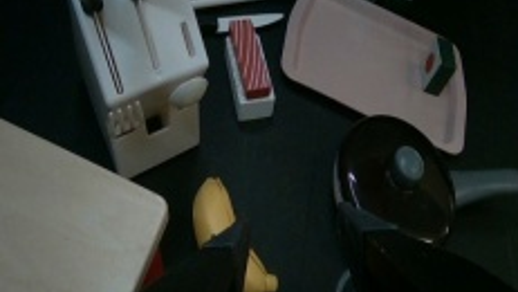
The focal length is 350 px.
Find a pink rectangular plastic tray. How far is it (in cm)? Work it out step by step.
Location: (371, 68)
Edge pixels: (288, 21), (465, 104)
Span in pixels = sqrt((465 - 288)^2 + (104 - 21)^2) = 195 px
Actual span: about 22.8 cm
Depth = focal length * actual span / span in pixels = 350 * 22.8 / 195 = 40.9 cm
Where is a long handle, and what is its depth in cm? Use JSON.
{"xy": [492, 185], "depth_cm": 34.4}
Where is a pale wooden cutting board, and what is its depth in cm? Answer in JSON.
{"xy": [59, 252], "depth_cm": 18.2}
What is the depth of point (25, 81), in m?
0.332
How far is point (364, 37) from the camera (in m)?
0.453
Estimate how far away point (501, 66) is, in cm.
49.1
